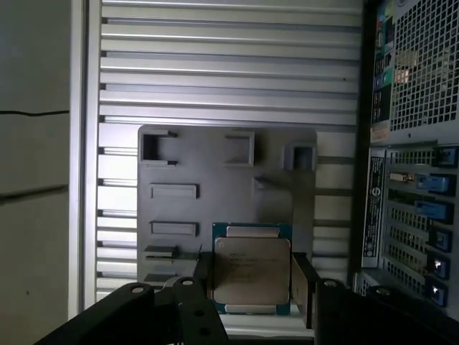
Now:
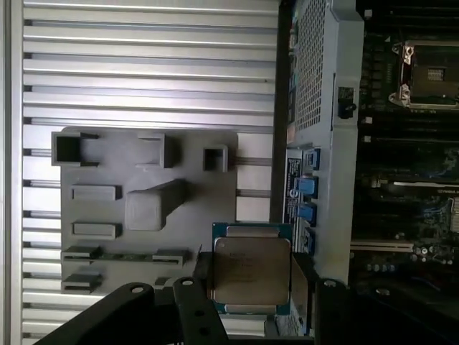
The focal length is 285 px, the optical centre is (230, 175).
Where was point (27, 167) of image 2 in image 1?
[101, 165]
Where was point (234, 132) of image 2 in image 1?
[313, 131]
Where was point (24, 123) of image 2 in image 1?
[99, 122]
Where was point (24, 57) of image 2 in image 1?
[101, 56]
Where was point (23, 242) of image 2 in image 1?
[97, 241]
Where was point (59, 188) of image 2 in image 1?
[134, 187]
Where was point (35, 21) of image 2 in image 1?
[114, 19]
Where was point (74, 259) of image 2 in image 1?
[157, 258]
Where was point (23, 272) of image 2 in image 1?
[97, 271]
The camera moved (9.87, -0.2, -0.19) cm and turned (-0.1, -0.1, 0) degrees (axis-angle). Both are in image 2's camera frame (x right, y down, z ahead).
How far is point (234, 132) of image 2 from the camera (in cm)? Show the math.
In image 1: (313, 131)
Lens distortion: small
With the camera's turn undone = (313, 131) rotated by (0.1, 0.1, 0) degrees = (314, 130)
Parallax in x = 314 − 234 = 80 px
Pixels from centre = 314 − 230 = 84 px
Depth = (focal length × move right − pixels from centre × move ahead) / parallax = (285 × 9.87 − 84 × (-0.19)) / 80 = (2812.95 − (-15.96)) / 80 = 2828.91 / 80 = 35.4 cm
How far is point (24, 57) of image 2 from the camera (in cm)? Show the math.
In image 1: (101, 56)
Lens distortion: small
With the camera's turn undone = (101, 56) rotated by (0.1, 0.1, 0) degrees = (102, 56)
Parallax in x = 102 − 24 = 78 px
Pixels from centre = 102 − 230 = -128 px
Depth = (focal length × move right − pixels from centre × move ahead) / parallax = (285 × 9.87 − (-128) × (-0.19)) / 78 = (2812.95 − 24.32) / 78 = 2788.63 / 78 = 35.8 cm
